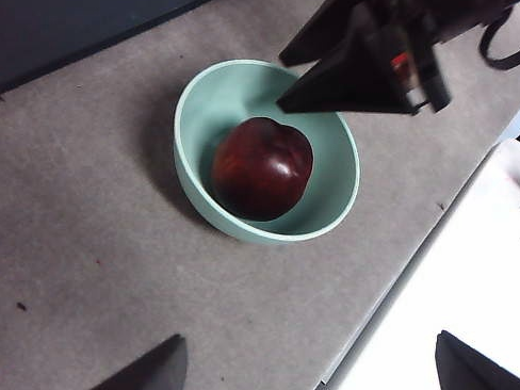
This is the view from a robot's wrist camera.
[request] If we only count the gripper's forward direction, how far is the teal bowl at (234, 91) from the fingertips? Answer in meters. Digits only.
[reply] 0.223
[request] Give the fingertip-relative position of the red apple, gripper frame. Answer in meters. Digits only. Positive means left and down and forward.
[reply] (0.030, -0.010, 0.173)
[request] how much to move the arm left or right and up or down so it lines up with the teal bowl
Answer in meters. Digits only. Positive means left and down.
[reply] (0.052, -0.045)
